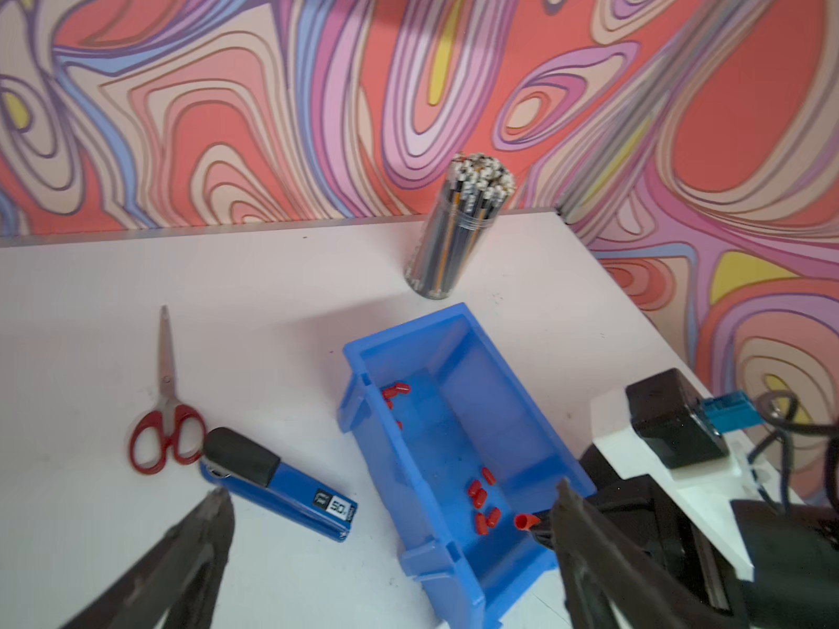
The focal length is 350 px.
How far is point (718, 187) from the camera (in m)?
0.608
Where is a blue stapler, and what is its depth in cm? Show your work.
Position in the image: (240, 466)
Endpoints: (203, 447), (352, 520)
Size in pixels = √((352 - 203)² + (520 - 447)²) = 166 px
Actual size ≈ 14.1 cm
Distance from the camera = focal length · actual size / size in pixels = 350 · 14.1 / 166 = 29.7 cm
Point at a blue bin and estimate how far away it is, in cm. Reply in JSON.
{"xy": [475, 422], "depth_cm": 41.1}
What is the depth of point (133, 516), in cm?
29.8
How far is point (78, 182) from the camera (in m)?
0.414
